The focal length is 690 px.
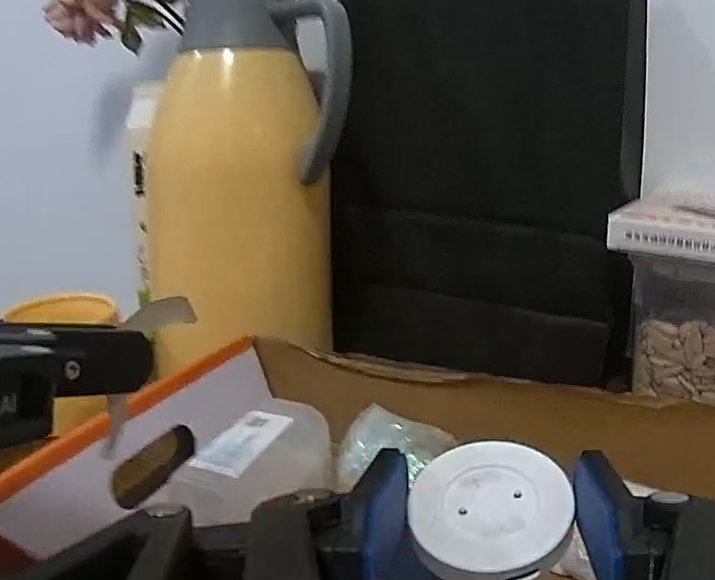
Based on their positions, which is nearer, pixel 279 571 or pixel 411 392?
pixel 279 571

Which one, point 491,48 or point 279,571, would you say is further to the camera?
point 491,48

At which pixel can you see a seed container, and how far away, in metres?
[703, 350], 0.426 metres

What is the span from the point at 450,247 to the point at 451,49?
15.5cm

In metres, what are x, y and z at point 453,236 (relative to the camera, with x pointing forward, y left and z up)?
(0.526, -0.074, 0.042)

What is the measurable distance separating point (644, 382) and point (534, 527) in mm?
376

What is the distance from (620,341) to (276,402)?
0.912 feet

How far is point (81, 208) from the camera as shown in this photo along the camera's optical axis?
0.930m

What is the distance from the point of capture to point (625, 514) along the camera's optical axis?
9.7cm

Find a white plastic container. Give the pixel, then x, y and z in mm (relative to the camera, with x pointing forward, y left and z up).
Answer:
(252,451), at (299, 49, -71)

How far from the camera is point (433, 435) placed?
334mm

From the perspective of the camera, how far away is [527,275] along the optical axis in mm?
499

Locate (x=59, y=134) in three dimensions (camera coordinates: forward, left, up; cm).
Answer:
(93.0, 44.9, 22.5)

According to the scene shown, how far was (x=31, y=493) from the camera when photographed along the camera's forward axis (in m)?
0.267

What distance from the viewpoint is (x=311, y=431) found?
0.330 meters

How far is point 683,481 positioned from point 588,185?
22.0 cm

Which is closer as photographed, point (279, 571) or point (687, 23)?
point (279, 571)

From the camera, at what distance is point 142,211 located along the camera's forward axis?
59.9 cm

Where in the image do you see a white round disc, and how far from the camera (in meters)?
[491, 506], 0.130 meters

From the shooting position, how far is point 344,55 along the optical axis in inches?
16.63

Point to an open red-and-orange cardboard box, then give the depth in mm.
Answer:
(519, 387), 356 mm

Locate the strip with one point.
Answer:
(159, 318)
